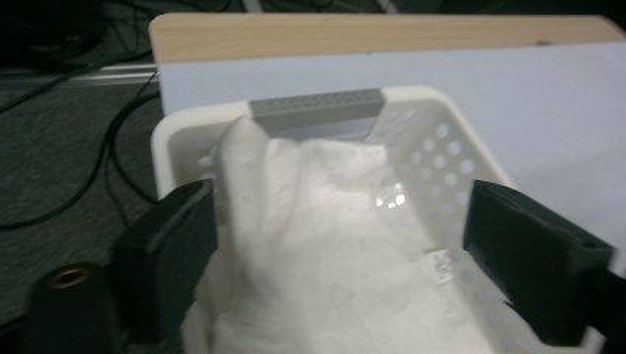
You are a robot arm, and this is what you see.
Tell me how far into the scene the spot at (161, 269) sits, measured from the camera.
6.3 cm
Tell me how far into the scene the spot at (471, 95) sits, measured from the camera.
34.1 cm
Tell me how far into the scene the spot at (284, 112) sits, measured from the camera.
16.6 cm
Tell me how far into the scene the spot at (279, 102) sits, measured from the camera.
16.9 cm
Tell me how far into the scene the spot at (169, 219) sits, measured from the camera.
7.0 cm
